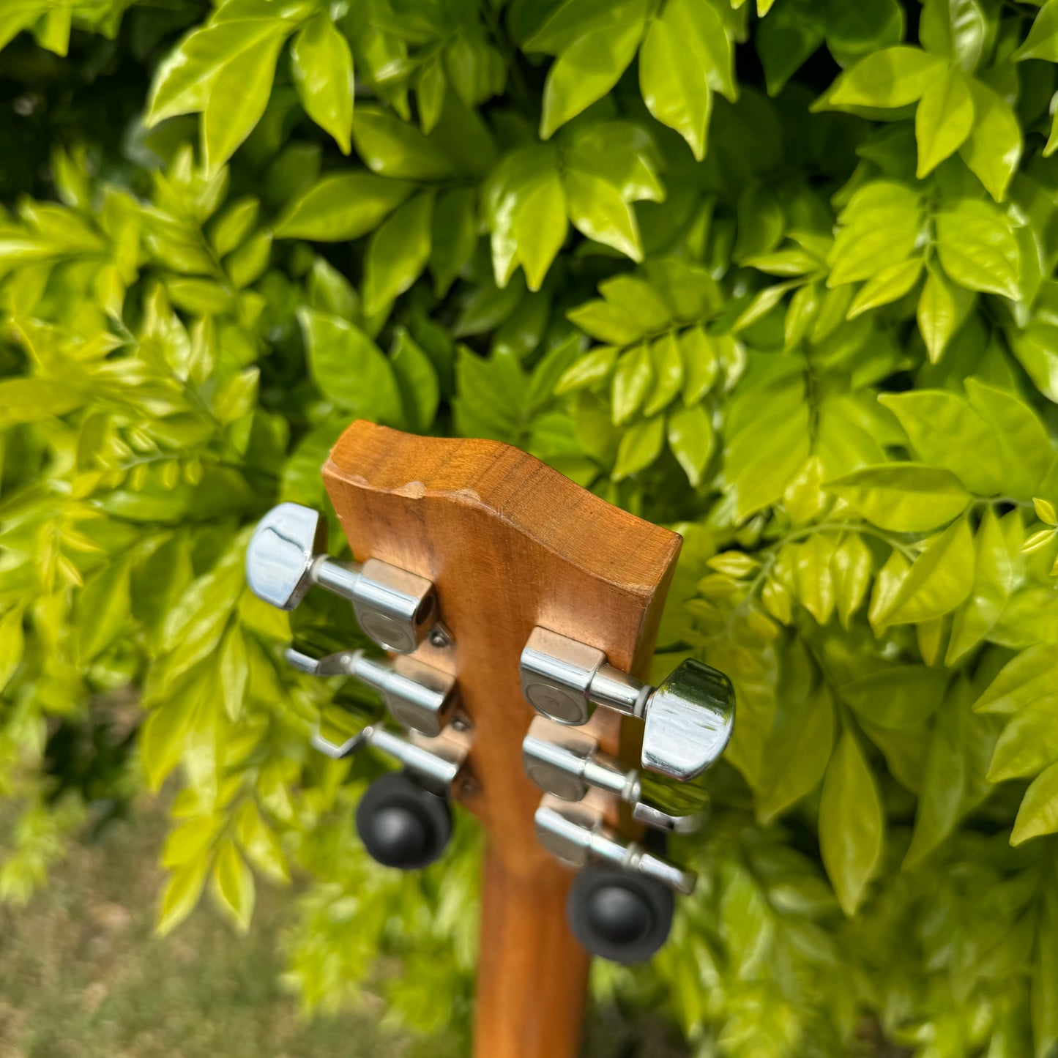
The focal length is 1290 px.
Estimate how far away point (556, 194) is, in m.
0.307
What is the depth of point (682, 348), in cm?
32.6
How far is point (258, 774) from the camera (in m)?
0.393
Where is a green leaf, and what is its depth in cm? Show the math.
Location: (851, 824)
Endpoints: (846, 731), (851, 915)
Apparent size = √((851 − 846)² + (915 − 731)²) = 184 px
Physical size ≈ 4.5 cm
Distance from the camera = focal length × physical size ÷ apparent size = 1290 × 4.5 ÷ 184 = 31.5 cm
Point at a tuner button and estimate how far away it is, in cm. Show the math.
Location: (687, 720)
Endpoints: (667, 775), (709, 665)
Apparent size = √((709 − 667)² + (775 − 665)²) = 118 px
Physical size ≈ 2.2 cm
Distance from the camera = focal length × physical size ÷ apparent size = 1290 × 2.2 ÷ 118 = 24.1 cm
